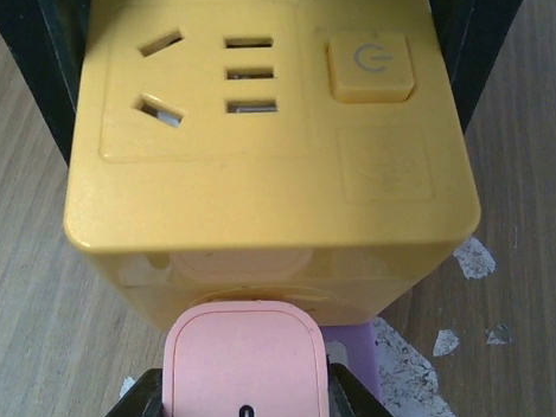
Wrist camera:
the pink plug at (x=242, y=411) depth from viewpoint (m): 0.07
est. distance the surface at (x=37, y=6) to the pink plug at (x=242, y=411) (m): 0.07
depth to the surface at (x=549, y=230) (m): 0.18
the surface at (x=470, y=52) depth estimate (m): 0.08
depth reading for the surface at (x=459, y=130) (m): 0.07
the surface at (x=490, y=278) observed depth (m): 0.17
